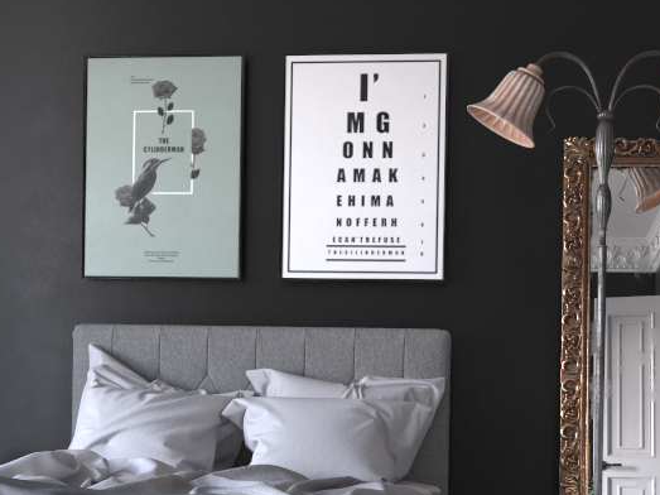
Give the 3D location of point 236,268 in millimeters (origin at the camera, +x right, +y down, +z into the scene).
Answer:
(-443, 101, 5348)

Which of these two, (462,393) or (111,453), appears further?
(462,393)

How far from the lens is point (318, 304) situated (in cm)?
533

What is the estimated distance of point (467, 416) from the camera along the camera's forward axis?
17.0 feet

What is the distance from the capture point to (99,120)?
5508mm

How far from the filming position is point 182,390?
5082 mm

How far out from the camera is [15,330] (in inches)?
217

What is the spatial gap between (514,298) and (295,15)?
5.58ft

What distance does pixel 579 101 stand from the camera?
17.2ft

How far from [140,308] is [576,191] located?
2.14m

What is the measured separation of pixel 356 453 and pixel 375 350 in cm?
74

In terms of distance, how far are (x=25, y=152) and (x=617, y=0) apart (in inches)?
115

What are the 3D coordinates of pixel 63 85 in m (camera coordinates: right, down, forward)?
(-1.30, -0.78, 5.60)

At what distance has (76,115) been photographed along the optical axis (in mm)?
5579

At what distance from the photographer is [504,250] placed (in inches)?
206

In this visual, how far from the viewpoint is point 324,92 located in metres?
5.37

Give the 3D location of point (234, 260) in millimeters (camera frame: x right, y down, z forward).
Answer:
(-456, 66, 5355)

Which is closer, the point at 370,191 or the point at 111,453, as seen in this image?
the point at 111,453

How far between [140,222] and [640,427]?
2527 millimetres

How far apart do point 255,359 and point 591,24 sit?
7.19ft

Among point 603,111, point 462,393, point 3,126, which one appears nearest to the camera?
point 603,111

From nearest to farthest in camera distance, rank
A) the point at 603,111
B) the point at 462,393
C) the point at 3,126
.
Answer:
1. the point at 603,111
2. the point at 462,393
3. the point at 3,126
